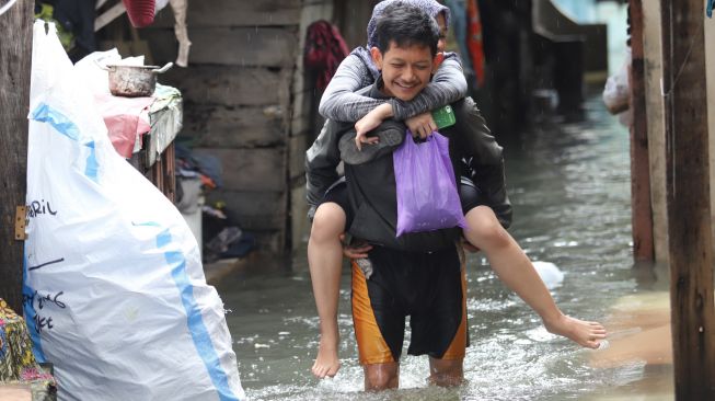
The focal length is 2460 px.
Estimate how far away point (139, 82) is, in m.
11.633
